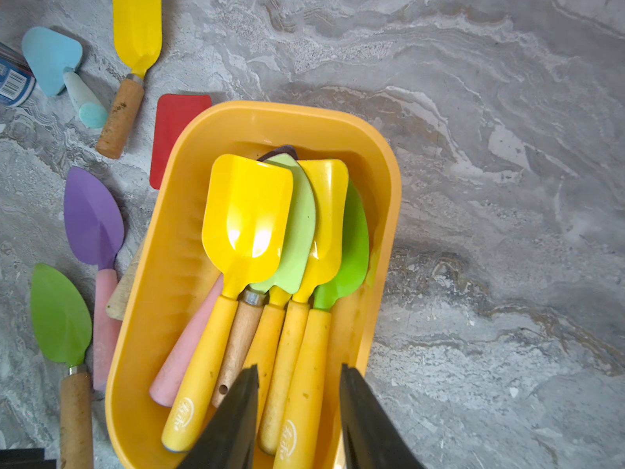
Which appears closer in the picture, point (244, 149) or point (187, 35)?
point (244, 149)

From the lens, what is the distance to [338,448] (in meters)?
0.153

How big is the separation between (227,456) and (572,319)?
231mm

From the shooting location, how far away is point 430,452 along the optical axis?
19.3cm

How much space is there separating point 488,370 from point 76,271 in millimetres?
400

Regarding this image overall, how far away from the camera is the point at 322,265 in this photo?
7.70 inches

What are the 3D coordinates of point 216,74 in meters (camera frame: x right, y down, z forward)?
(-0.102, -0.157, 0.271)

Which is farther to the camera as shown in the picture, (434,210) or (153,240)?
(434,210)

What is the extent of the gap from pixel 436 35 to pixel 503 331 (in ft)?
0.742

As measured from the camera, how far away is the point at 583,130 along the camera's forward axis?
0.646 feet

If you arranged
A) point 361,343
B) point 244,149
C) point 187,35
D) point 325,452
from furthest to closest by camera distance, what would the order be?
point 187,35 → point 244,149 → point 325,452 → point 361,343

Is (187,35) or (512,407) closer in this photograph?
(512,407)

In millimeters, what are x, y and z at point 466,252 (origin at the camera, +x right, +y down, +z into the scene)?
(115, 13, 203)

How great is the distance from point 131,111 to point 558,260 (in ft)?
1.304

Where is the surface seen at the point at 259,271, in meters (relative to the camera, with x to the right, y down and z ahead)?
(-0.041, 0.026, 0.200)

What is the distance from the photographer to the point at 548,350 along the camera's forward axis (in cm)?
18.6

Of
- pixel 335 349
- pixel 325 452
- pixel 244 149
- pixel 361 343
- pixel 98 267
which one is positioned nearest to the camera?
pixel 361 343

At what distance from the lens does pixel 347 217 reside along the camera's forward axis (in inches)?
7.67

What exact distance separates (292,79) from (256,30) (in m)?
0.069

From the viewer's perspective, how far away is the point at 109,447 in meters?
0.247

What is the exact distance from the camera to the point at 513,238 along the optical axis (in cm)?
19.8

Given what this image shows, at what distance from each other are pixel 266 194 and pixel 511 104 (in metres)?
0.199

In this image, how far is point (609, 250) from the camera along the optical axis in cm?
18.6
